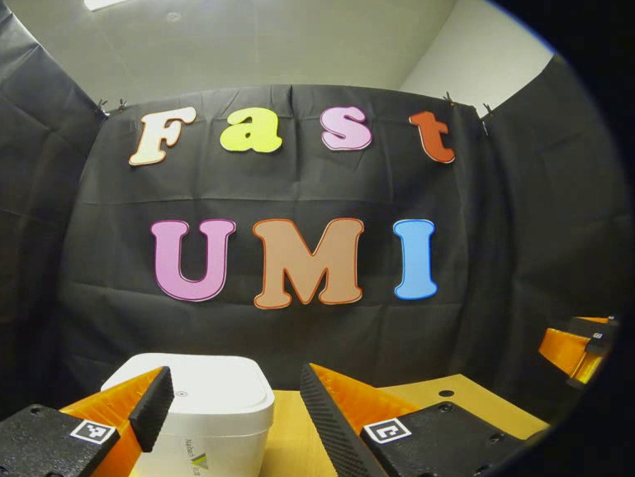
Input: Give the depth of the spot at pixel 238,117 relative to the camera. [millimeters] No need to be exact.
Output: 867 mm
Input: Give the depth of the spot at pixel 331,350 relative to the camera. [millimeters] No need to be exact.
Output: 758 mm
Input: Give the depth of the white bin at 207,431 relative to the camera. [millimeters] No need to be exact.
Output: 198 mm
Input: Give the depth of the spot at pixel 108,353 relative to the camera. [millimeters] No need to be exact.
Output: 626 mm
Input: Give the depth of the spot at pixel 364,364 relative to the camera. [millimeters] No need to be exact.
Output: 760 mm
